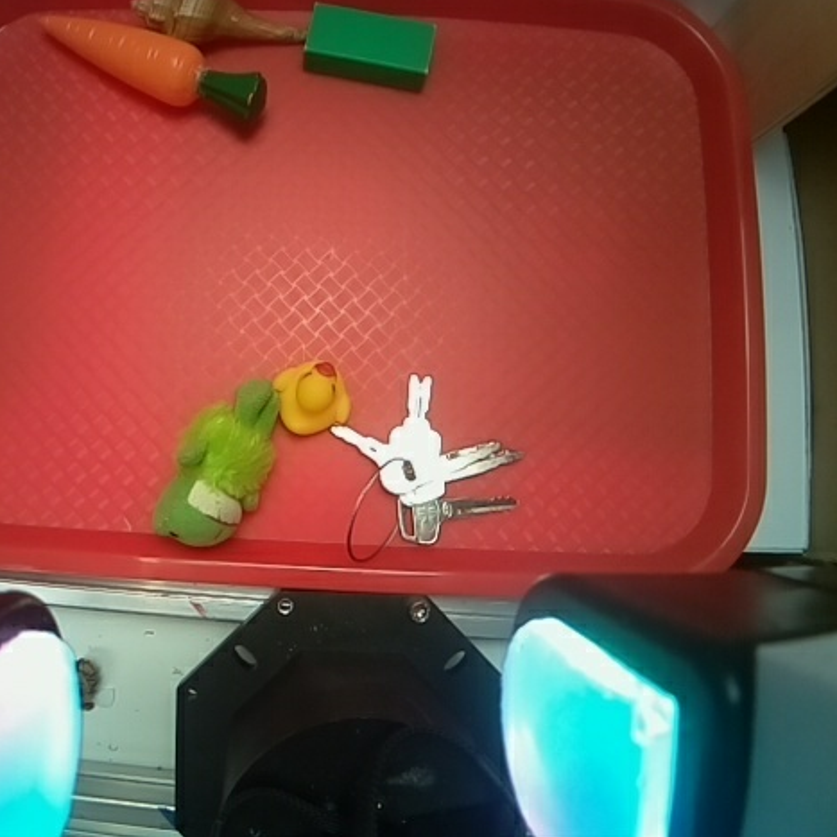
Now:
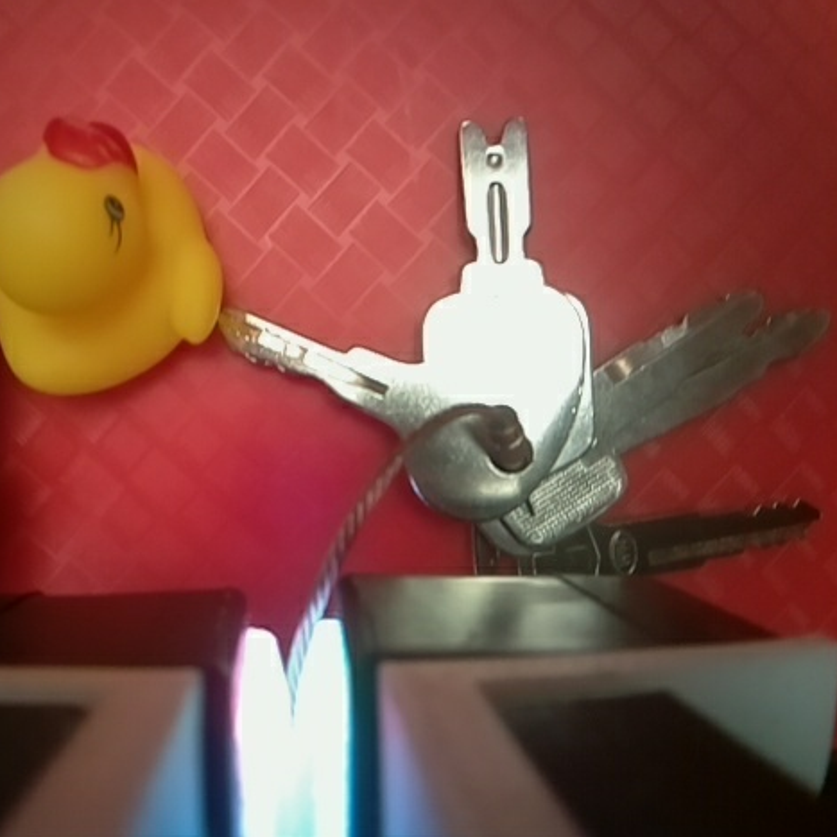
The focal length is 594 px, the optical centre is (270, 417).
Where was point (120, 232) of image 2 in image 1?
[336, 384]
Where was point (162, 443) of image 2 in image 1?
[325, 446]
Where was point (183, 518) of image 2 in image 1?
[329, 472]
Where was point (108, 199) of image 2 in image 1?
[334, 376]
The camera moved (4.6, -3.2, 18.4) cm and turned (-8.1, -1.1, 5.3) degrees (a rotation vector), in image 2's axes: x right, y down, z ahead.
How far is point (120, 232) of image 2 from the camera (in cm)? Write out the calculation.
Match in image 1: (336, 384)
Lens distortion: small
Corrected for the turn = (336, 384) rotated by (8.1, 1.1, -5.3) degrees = (342, 292)
Disparity in x = 342 - 120 = 222 px
Pixels from centre = 342 - 270 = 72 px
Depth = (focal length * move right - pixels from centre * move ahead) / disparity = (594 * 4.6 - 72 * 18.4) / 222 = (2732.4 - 1324.8) / 222 = 1407.6 / 222 = 6.3 cm
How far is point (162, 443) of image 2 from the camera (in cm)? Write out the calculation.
Match in image 1: (325, 446)
Lens distortion: small
Corrected for the turn = (325, 446) rotated by (8.1, 1.1, -5.3) degrees = (335, 356)
Disparity in x = 335 - 162 = 173 px
Pixels from centre = 335 - 270 = 65 px
Depth = (focal length * move right - pixels from centre * move ahead) / disparity = (594 * 4.6 - 65 * 18.4) / 173 = (2732.4 - 1196) / 173 = 1536.4 / 173 = 8.9 cm
